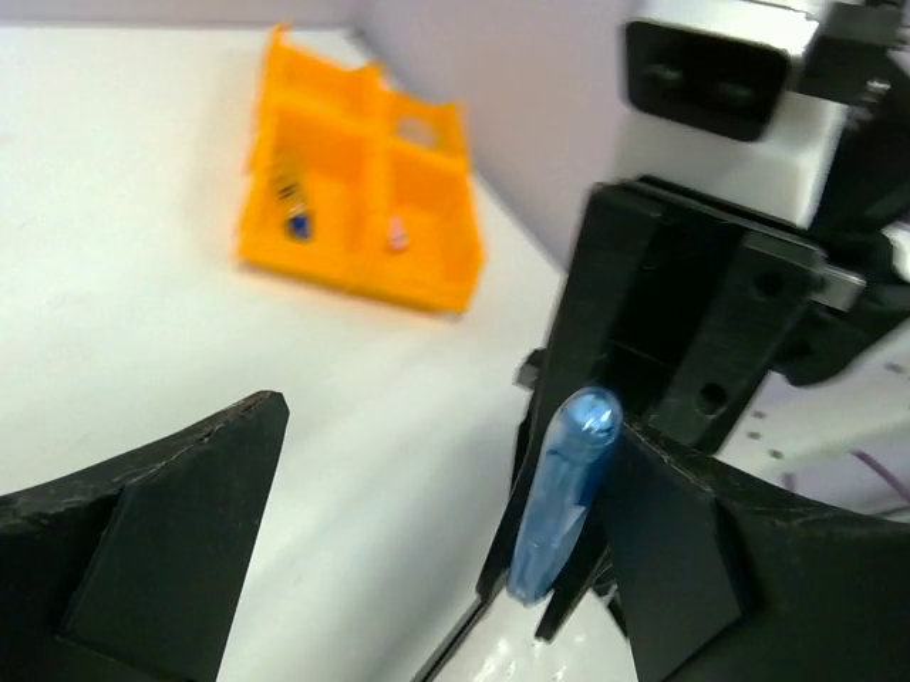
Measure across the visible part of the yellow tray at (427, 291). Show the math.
Actual size ≈ 24.3 cm
Opposite edges: (251, 145), (474, 197)
Size in pixels = √((474 - 251)² + (197 - 145)²) = 229 px
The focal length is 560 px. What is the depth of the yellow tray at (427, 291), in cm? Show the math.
Distance = focal length × actual size / size in pixels = 560 × 24.3 / 229 = 59.4 cm
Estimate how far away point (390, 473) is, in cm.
48.8
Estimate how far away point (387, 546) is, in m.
0.451
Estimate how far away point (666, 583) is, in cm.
9.4
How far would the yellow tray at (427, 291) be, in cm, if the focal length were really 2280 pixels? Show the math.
Distance = focal length × actual size / size in pixels = 2280 × 24.3 / 229 = 241.9 cm
